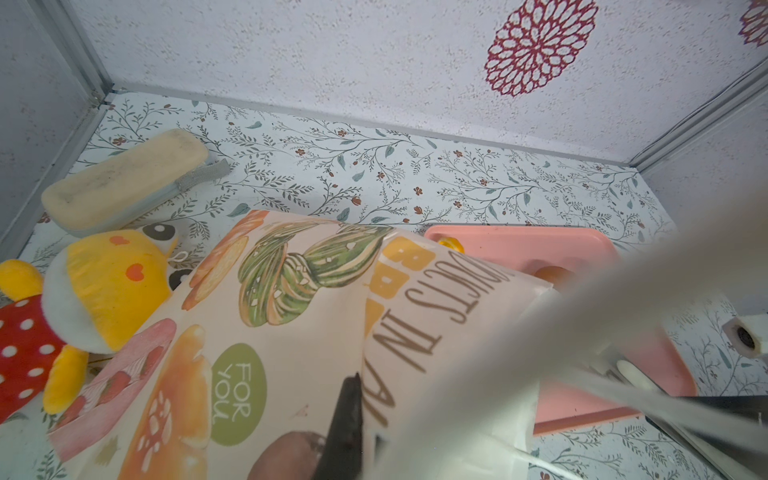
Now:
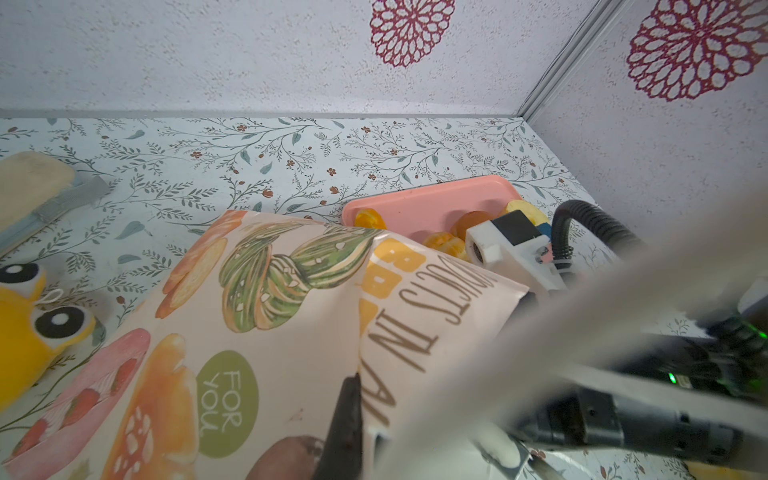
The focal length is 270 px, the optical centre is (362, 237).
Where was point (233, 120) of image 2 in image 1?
[335, 124]
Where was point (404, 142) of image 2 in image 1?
[495, 173]
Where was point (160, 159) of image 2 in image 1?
[270, 151]
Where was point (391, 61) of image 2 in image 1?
[500, 89]
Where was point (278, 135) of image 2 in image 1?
[373, 146]
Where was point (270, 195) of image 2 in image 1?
[358, 202]
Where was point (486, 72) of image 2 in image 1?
[603, 113]
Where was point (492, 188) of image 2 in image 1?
[587, 243]
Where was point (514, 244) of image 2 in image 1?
moved
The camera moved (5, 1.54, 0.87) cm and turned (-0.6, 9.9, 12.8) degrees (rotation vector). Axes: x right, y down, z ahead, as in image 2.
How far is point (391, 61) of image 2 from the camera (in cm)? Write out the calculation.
Match in image 1: (500, 89)
Lens distortion: small, but non-square pixels can throw off triangulation
Depth by eye ≈ 55.2 cm
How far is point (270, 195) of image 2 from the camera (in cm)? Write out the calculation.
Match in image 1: (358, 202)
Lens distortion: small
Without the rotation = (358, 202) rotated by (0.6, -9.9, -12.8) degrees = (303, 205)
Shift in x = 303 − 270 = 33 px
Pixels from centre = 303 − 362 = -59 px
Depth = (focal length × move right − pixels from centre × move ahead) ÷ shift = (270 × 5 − (-59) × 0.87) ÷ 33 = (1350 − (-51.33)) ÷ 33 = 1401.33 ÷ 33 = 42.5 cm
